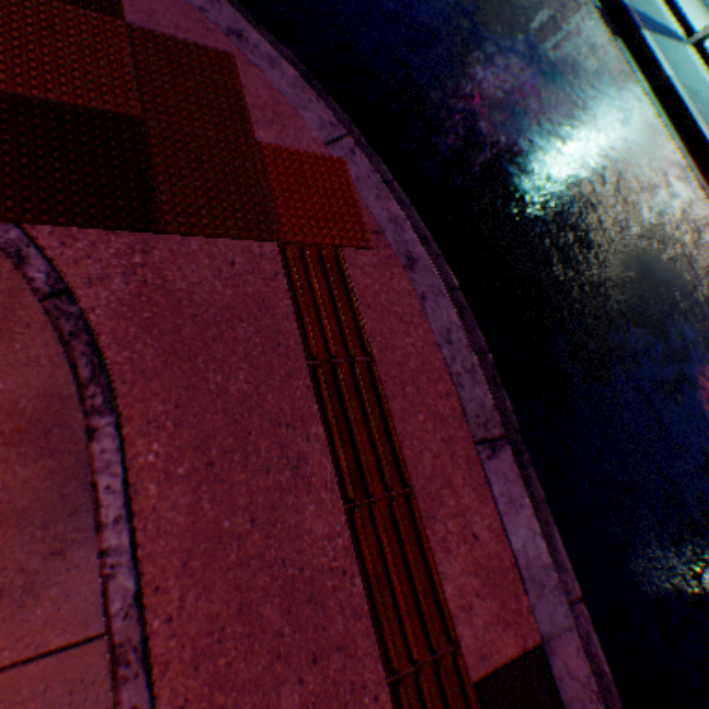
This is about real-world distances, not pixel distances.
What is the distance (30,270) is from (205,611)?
3.53ft

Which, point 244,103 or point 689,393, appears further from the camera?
point 689,393

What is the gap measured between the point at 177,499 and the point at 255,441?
1.02ft

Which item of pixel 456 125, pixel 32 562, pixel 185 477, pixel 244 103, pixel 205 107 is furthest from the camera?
pixel 456 125

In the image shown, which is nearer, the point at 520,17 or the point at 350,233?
the point at 350,233

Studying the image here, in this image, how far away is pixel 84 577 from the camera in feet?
5.07

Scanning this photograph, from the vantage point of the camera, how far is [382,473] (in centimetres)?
222

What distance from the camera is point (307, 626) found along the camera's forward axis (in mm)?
1868

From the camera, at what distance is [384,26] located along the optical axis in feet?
12.8

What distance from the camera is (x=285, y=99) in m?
2.66

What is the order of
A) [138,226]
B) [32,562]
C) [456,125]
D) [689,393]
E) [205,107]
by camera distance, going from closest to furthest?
[32,562] → [138,226] → [205,107] → [456,125] → [689,393]

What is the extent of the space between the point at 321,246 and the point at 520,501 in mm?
1339

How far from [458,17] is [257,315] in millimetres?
3936

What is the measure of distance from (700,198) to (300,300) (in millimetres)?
6050

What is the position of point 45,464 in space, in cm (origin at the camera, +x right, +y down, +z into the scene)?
(-81, 28, 157)

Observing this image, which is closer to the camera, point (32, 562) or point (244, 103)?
point (32, 562)

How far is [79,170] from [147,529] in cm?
116

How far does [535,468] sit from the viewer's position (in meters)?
3.11

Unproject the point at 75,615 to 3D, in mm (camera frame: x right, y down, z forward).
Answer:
(-679, 615, 1511)

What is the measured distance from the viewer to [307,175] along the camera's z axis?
2.55 m

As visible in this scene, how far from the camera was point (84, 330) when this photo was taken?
5.69 feet

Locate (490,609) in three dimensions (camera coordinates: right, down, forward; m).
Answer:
(0.47, 0.88, 2.32)

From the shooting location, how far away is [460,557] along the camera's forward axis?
2318 mm
